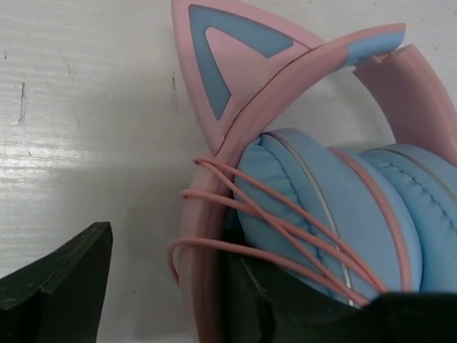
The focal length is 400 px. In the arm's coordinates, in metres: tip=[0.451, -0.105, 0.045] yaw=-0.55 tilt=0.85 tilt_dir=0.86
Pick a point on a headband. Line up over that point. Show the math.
Headband: pixel (312, 56)
Spot straight below the gripper: (161, 235)
Gap right in the picture ~ 0.046 m
Gap up in the picture ~ 0.062 m
Picture right, in the arm's axes = (cos(yaw), sin(yaw)) = (cos(-0.55), sin(-0.55)) = (0.853, -0.523)
Picture up, in the arm's axes = (-sin(yaw), cos(yaw)) = (0.523, 0.853)
Move = gap right * picture right + gap up * picture up = 0.046 * (0.853, -0.523) + 0.062 * (0.523, 0.853) = (0.072, 0.029) m
Goal = tip + move = (0.451, -0.105) + (0.072, 0.029) = (0.523, -0.076) m
Distance to move = sqrt(0.072**2 + 0.029**2) = 0.078 m
Lined up before moving (within 0.02 m)? 0.078 >= 0.02, so no
